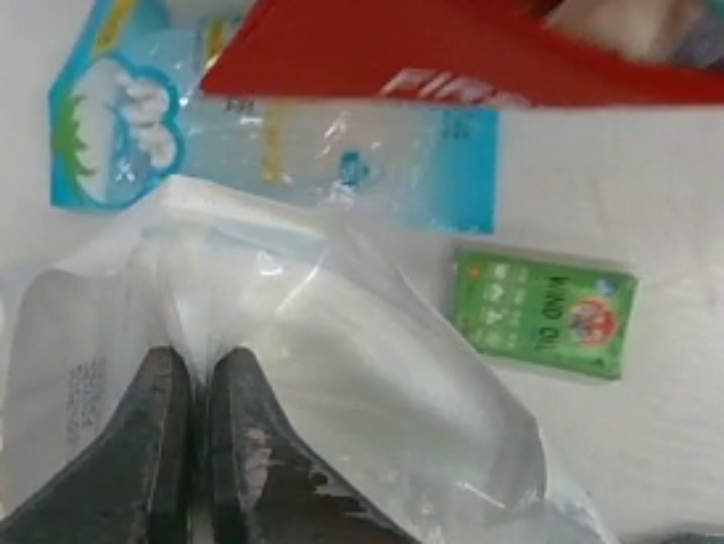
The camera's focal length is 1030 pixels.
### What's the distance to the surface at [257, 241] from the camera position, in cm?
14.0cm

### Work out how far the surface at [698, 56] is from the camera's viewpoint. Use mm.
235mm

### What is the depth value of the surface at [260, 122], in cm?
37.9cm

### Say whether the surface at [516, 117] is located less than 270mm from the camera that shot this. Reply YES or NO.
NO

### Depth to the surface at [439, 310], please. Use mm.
374mm

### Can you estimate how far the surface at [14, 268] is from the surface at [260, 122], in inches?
4.7in

